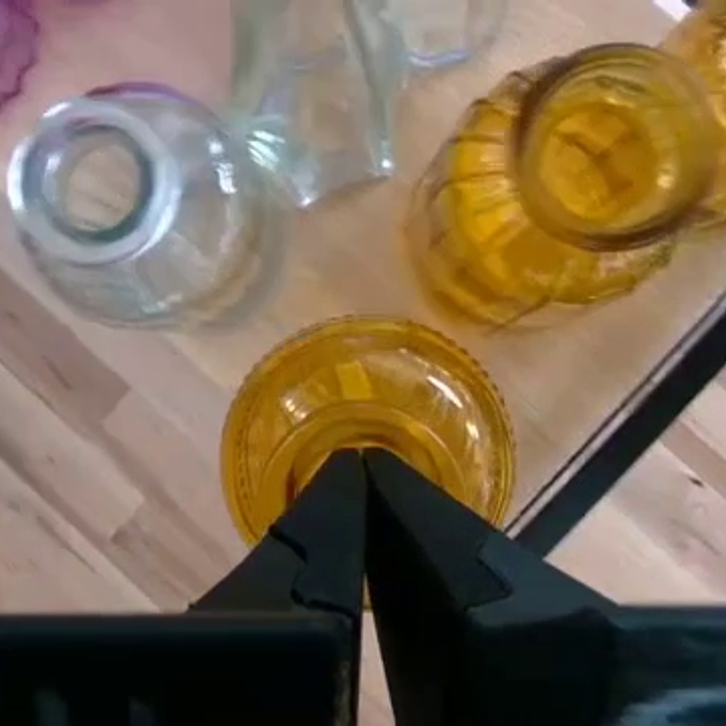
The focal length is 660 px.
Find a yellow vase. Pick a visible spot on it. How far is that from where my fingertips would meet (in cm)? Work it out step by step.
Where the fingertips would meet: at (369, 475), depth ≈ 10.9 cm
Yellow vase: at (368, 382), depth ≈ 12.3 cm
Ahead = object depth − fingertip depth = 12.3 − 10.9 = 1.4 cm
Right of the fingertips ≈ 0.1 cm
Down from the fingertips ≈ -1.5 cm
Distance = √(ahead² + right² + down²) = √(1.4² + 0.1² + (-1.5)²) = 2.1 cm
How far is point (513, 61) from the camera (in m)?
0.22
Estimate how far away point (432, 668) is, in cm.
7.2
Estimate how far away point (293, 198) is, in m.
0.23
